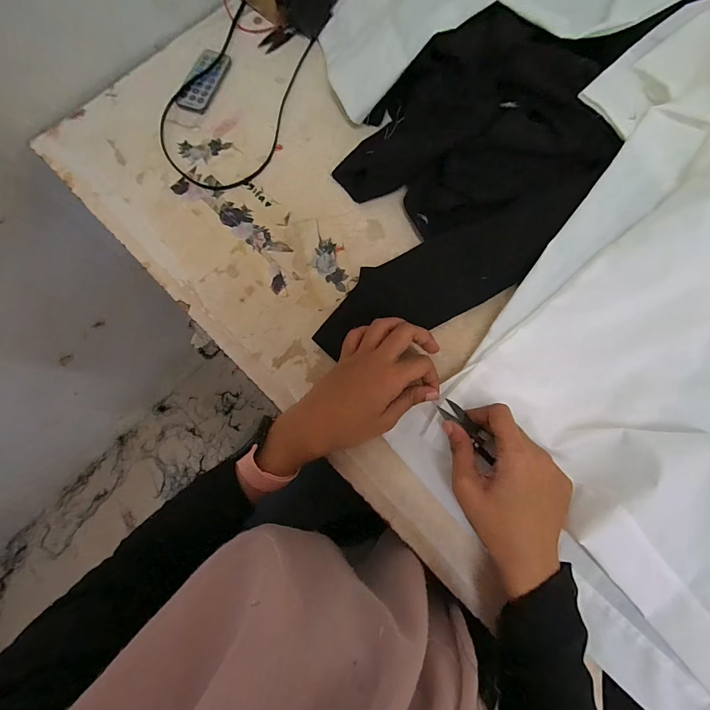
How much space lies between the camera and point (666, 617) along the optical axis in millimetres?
286

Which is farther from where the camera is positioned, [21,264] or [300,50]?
[21,264]

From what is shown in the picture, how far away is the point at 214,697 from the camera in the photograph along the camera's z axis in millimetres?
142

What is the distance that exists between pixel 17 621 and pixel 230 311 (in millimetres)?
1337

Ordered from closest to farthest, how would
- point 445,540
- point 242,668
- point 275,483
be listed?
point 242,668
point 275,483
point 445,540

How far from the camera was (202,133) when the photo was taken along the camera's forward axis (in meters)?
0.417

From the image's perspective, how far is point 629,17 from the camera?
1.108 feet

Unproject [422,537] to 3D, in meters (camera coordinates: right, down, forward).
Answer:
(0.062, 0.169, 0.334)

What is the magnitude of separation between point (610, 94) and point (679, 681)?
19.53 inches

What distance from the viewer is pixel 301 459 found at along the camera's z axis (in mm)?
296

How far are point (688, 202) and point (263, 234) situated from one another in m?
0.388

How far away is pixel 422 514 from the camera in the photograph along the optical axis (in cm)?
34.0

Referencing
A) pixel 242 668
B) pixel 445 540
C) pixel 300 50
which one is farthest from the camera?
pixel 300 50

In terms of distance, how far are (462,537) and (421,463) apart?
0.249 feet

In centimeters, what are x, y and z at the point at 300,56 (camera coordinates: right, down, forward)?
(-6.6, -36.0, 43.6)

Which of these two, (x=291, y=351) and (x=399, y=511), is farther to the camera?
(x=291, y=351)

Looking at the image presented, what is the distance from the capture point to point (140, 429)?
3.551ft

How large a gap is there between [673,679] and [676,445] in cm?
18.6

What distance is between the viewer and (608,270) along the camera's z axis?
1.060 ft

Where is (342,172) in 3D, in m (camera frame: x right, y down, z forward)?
(-0.014, -0.203, 0.401)

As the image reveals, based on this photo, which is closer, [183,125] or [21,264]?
[183,125]

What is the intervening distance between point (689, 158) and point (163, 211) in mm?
515

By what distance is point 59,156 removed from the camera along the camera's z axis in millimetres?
405
